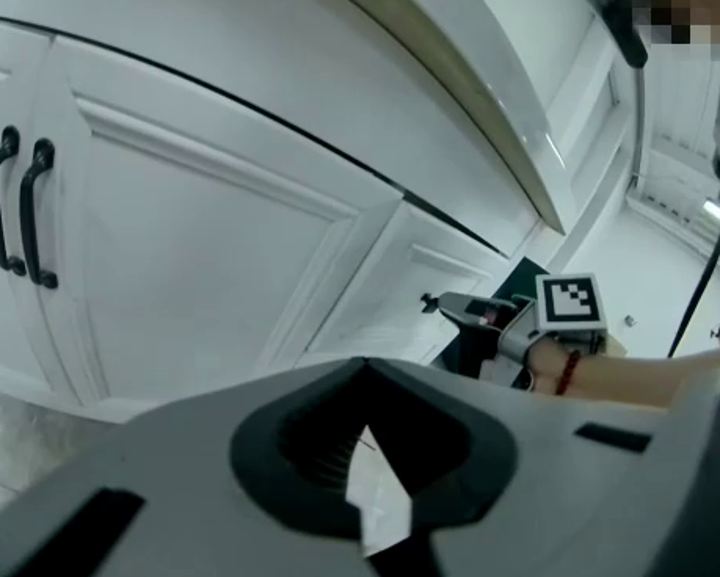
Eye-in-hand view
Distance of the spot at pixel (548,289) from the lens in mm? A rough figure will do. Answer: I'd estimate 197 mm.
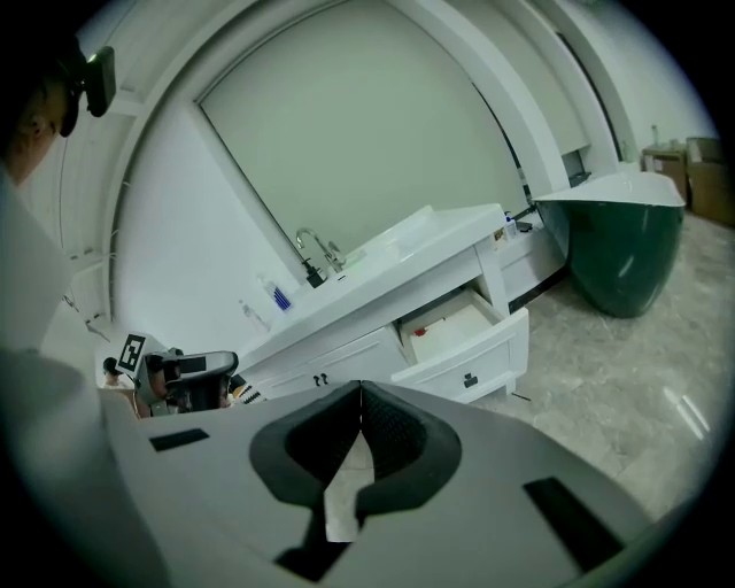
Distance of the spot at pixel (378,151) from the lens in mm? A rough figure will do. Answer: I'd estimate 797 mm.
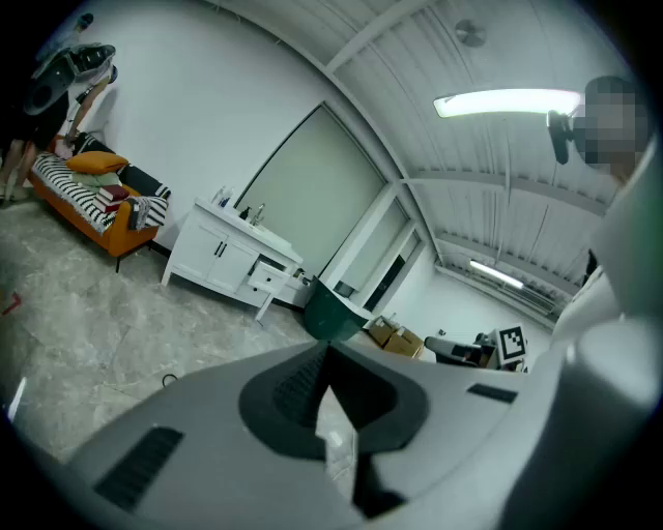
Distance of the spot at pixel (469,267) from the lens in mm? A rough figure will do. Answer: I'd estimate 3398 mm.
